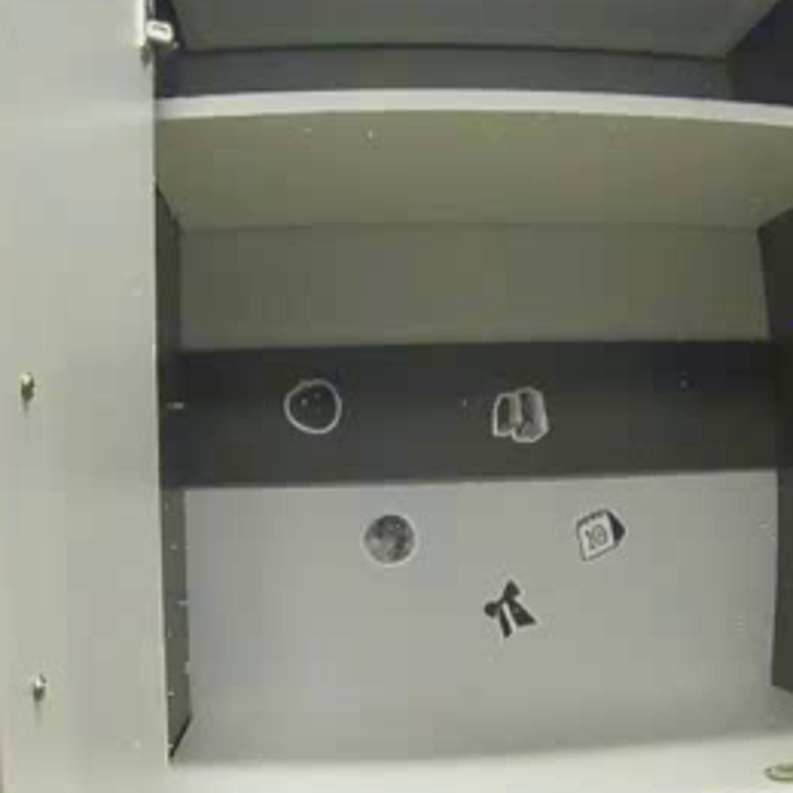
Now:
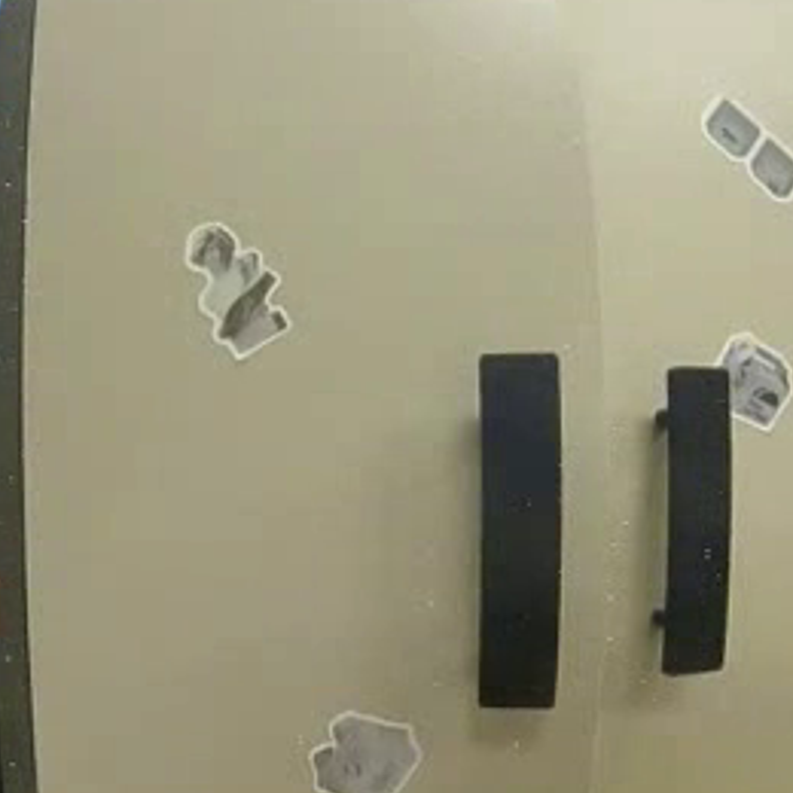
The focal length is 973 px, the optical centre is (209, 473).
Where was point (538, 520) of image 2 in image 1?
moved
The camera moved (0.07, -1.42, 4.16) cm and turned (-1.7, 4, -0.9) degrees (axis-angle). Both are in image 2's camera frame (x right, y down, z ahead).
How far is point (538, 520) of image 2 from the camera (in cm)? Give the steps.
Same point in image 1: it moved, so can't triangulate
Depth by eye ≈ 35.6 cm
